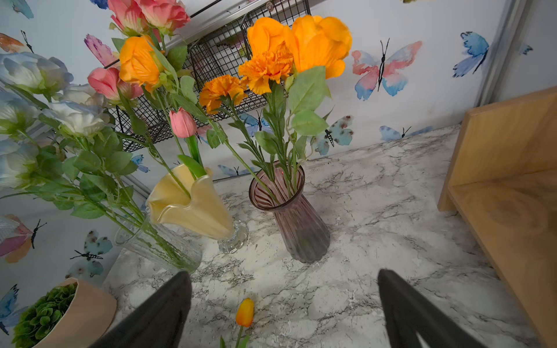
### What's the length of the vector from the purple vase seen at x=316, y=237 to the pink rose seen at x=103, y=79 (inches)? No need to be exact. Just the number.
18

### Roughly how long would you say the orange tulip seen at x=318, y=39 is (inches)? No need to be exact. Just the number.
3

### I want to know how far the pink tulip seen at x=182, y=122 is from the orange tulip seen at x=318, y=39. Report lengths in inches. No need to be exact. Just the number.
9

